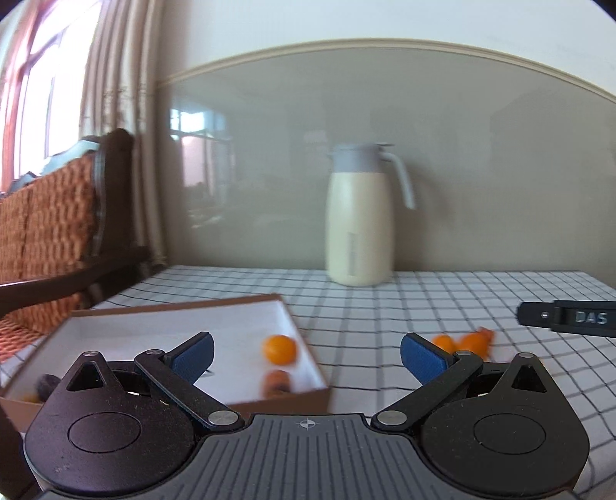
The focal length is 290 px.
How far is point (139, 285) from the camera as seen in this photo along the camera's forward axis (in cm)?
57.7

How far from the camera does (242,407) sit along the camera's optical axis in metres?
0.19

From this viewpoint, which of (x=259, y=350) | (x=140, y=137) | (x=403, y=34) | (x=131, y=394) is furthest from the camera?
(x=140, y=137)

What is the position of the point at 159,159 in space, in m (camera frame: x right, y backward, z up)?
(-0.427, -0.709, 0.307)

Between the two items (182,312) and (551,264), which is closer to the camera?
(182,312)

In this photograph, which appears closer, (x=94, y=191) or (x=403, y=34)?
(x=403, y=34)

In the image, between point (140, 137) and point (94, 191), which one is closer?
point (94, 191)

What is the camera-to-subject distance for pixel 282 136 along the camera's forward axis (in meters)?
0.63

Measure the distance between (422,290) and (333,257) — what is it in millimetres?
182

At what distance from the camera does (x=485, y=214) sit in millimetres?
583

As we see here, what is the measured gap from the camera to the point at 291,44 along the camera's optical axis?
0.57 metres

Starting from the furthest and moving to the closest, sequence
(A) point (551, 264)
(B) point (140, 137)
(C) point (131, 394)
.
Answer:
(B) point (140, 137)
(A) point (551, 264)
(C) point (131, 394)

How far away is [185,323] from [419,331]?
32.4cm

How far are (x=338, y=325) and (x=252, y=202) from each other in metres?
0.41

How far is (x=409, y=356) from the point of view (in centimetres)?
12.3

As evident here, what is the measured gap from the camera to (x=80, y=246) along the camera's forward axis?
56.2 cm

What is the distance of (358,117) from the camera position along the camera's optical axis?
590 mm

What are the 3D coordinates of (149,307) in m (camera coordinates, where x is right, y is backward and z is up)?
(-0.221, -0.356, -0.056)

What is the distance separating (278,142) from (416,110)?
33.4cm

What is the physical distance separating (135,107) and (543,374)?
0.93 metres

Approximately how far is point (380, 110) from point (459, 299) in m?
0.44

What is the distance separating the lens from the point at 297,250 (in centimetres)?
69.6

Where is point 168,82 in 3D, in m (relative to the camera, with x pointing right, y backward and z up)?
(-0.410, -0.644, 0.540)
